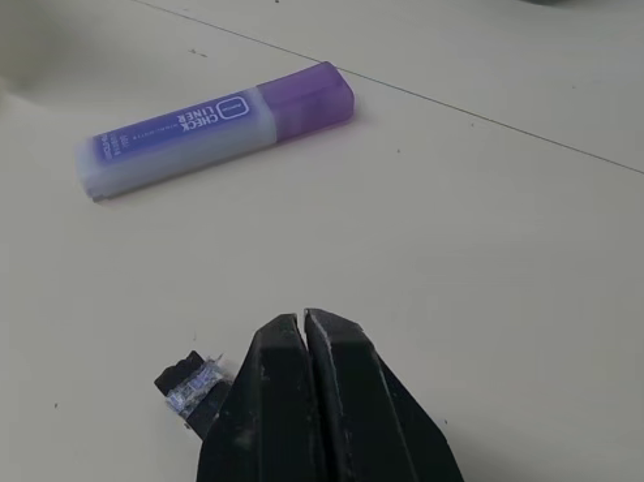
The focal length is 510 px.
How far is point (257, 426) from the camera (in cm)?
6.6
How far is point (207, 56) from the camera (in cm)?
26.9
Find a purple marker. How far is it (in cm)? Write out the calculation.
Position in the image: (214, 129)
Opposite edges: (80, 174), (349, 87)
Size in the image = √((349 - 80)² + (174 - 87)²) = 283 px
True size ≈ 11.5 cm
Distance = focal length · true size / size in the image = 510 · 11.5 / 283 = 20.7 cm
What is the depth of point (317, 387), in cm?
7.6
